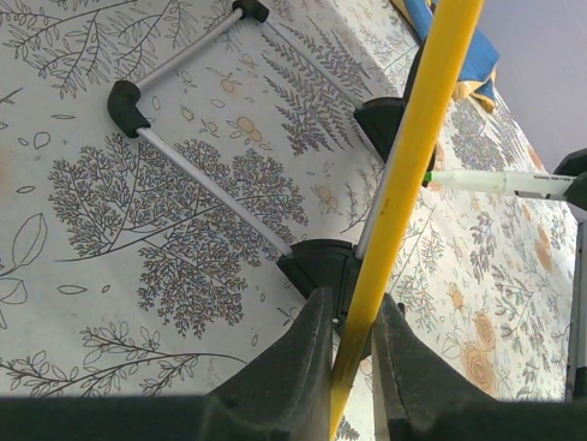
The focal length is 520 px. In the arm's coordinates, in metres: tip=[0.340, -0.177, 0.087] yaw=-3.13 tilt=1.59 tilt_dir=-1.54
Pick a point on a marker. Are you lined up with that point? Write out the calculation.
Marker: pixel (527, 185)
Where the gripper would land if lowered vertically: (193, 390)
Gap right in the image ≈ 0.059 m
Gap up in the image ≈ 0.067 m
Image right, in the arm's axes = (cos(yaw), sin(yaw)) = (cos(-3.13), sin(-3.13)) = (-1.000, -0.012)
Image up, in the arm's axes = (-sin(yaw), cos(yaw)) = (0.012, -1.000)
Move = gap right × image right + gap up × image up = 0.059 × (-1.000, -0.012) + 0.067 × (0.012, -1.000) = (-0.058, -0.068) m
New position = tip + move = (0.340, -0.177) + (-0.058, -0.068) = (0.282, -0.245) m
Distance to move = √((-0.058)² + (-0.068)²) = 0.089 m
Lined up (within 0.02 m)? 0.089 ≥ 0.02, so no
